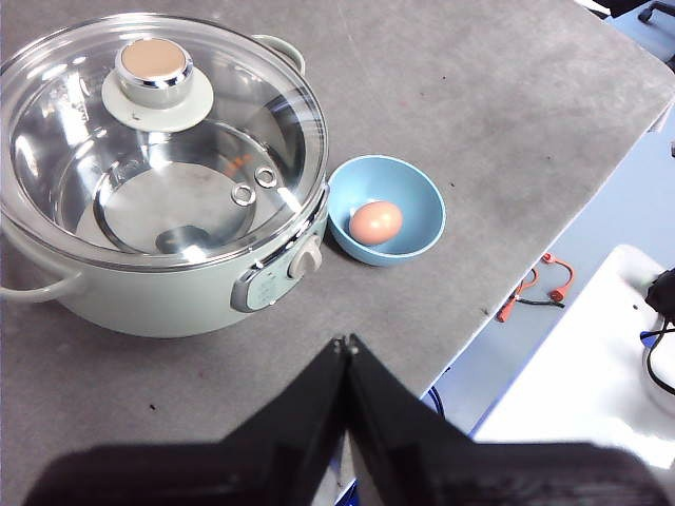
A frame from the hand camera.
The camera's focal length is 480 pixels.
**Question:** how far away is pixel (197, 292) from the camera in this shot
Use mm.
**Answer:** 329 mm from the camera.

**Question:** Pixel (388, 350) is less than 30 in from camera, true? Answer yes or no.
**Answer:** yes

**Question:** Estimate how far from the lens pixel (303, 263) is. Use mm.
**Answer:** I'd say 377 mm.

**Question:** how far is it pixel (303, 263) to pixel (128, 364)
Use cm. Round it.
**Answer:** The distance is about 17 cm.

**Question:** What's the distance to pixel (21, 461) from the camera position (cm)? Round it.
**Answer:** Somewhere near 35 cm.

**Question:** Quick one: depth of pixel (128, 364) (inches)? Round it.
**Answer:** It's about 16 in away.

